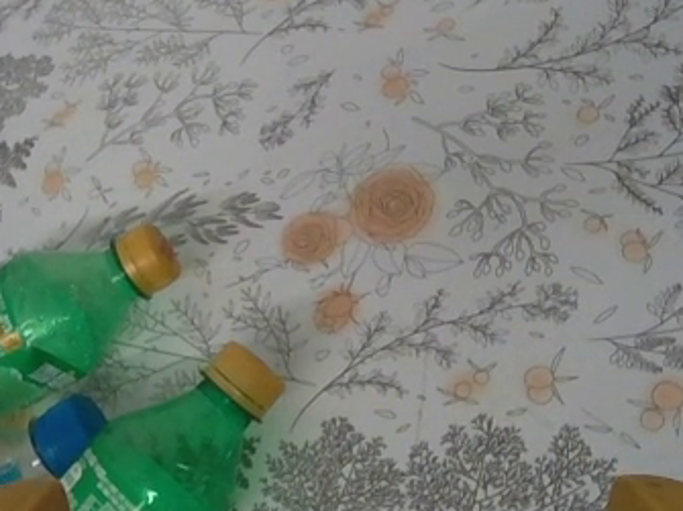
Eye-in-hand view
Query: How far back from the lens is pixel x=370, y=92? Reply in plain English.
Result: Roughly 39.9 cm from the viewpoint.
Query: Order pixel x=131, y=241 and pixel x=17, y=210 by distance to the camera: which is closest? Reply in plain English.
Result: That's pixel x=131, y=241.
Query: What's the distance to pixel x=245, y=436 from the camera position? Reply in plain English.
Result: Roughly 34.6 cm.
